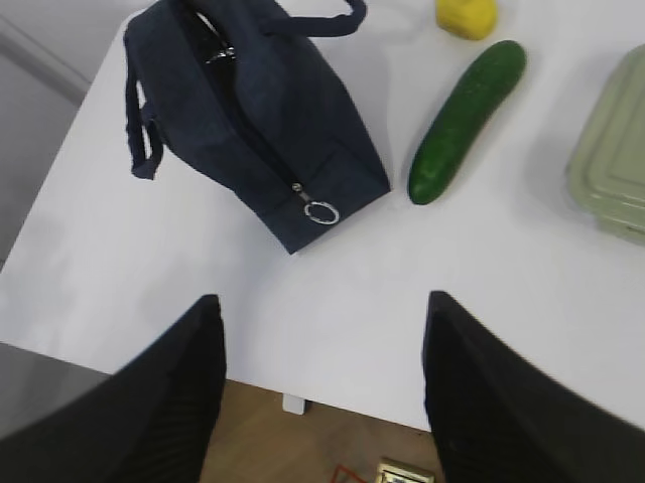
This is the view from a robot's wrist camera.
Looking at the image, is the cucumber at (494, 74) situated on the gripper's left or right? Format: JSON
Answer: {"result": "right"}
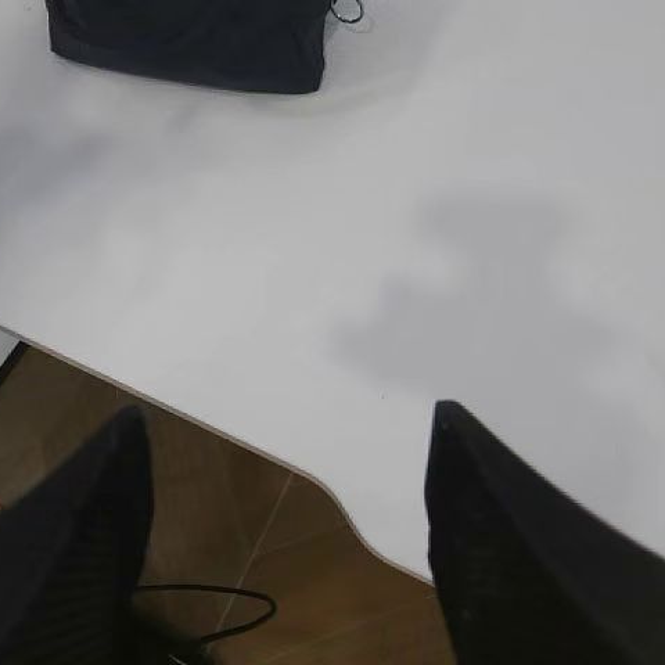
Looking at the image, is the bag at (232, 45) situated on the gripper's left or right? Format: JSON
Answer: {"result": "left"}
